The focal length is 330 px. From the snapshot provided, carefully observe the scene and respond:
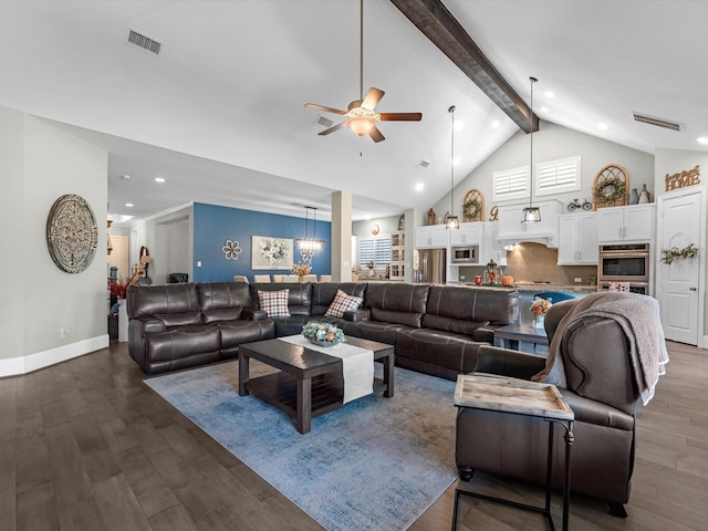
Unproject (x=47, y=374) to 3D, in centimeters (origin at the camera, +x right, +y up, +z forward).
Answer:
(-337, -120, 365)

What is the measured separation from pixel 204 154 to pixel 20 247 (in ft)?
8.24

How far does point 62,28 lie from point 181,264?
7.71 m

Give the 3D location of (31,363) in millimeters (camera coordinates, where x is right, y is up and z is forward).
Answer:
(-3669, -1114, 3785)

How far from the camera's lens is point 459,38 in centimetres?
429

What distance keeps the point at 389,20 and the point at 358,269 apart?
7.92 meters

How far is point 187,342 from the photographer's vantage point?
3.79 metres

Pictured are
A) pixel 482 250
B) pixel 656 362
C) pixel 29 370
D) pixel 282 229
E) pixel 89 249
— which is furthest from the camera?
pixel 282 229

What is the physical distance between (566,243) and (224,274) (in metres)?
8.12

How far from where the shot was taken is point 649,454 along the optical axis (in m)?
2.15

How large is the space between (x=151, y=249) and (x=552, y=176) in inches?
448

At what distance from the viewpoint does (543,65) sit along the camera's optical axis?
4.26 meters

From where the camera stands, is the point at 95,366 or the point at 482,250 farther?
the point at 482,250

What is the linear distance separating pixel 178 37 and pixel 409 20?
2.63m

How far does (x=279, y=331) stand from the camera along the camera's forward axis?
470 centimetres

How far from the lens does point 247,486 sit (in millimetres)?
1788

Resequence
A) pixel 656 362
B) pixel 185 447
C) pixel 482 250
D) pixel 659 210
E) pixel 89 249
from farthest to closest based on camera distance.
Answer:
pixel 482 250 > pixel 659 210 > pixel 89 249 > pixel 185 447 > pixel 656 362

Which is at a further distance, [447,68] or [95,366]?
[447,68]

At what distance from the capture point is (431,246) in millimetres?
8898

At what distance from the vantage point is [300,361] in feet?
8.59

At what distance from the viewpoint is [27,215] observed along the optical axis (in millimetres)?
3818

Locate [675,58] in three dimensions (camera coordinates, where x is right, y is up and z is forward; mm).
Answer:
(2858, 1845, 2959)

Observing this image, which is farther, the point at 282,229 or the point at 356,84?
the point at 282,229
